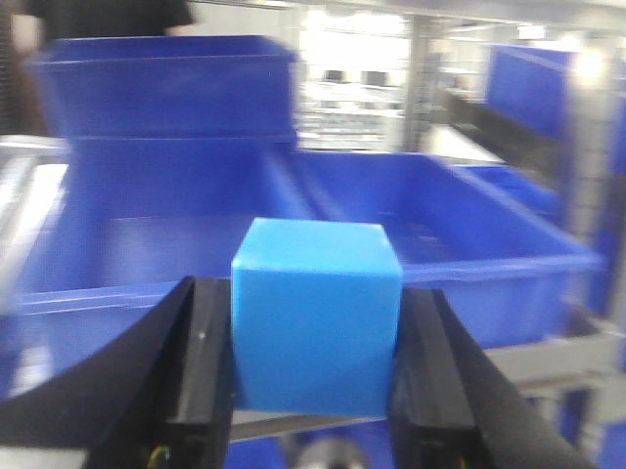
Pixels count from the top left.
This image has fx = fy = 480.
Need depth of pixel x=239, y=137 from the camera. I need it in millimetres. Number only.
904
So how far away from us is pixel x=108, y=350 in this picture? I need it in millimetres. Number only.
83
Is a blue block in the frame? Reply YES or NO.
YES.
